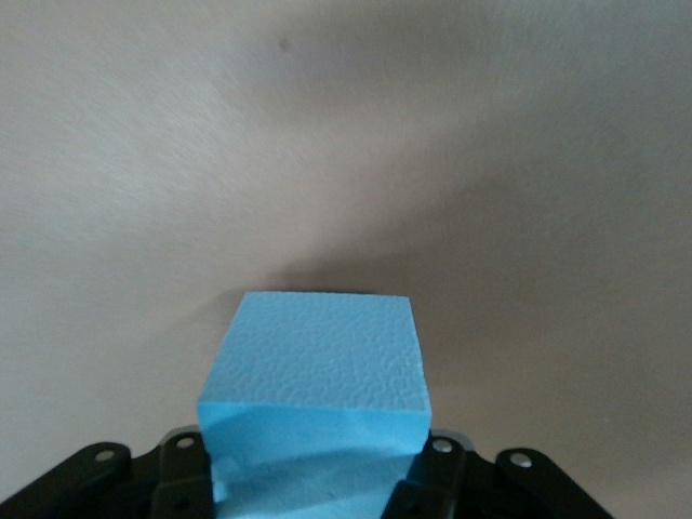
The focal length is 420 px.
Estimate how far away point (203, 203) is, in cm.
15.3
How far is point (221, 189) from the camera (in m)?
0.15
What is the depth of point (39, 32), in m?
0.13
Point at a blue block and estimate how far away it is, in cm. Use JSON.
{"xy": [314, 406], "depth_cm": 10.6}
